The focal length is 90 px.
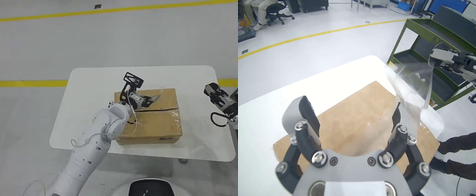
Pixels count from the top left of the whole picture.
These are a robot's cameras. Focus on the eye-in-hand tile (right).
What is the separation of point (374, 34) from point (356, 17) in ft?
3.258

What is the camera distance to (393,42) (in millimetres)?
1987

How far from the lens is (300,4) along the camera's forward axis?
7.367 feet

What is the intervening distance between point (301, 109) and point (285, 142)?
0.157m

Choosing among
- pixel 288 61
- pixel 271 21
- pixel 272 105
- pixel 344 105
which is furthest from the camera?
pixel 271 21

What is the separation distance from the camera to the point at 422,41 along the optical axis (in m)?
0.893

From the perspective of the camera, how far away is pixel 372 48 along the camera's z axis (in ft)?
5.833

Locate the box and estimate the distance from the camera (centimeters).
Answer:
(353, 133), 20.3 centimeters

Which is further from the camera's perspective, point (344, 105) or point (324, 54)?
point (324, 54)

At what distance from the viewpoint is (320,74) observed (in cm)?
48.8

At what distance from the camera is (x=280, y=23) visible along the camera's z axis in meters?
1.917

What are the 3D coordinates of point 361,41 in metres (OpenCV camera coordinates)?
(0.164, -1.233, 1.865)

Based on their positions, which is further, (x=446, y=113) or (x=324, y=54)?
(x=324, y=54)

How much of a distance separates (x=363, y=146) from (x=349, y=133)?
0.041 m

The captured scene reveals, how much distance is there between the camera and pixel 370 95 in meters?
0.253

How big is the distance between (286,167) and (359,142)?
151mm

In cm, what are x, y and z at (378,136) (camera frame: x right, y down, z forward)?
(5.6, 8.7, 20.1)

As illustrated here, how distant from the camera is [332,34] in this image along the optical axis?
187.7 centimetres

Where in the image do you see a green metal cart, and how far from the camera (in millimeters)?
[424, 36], 591 millimeters
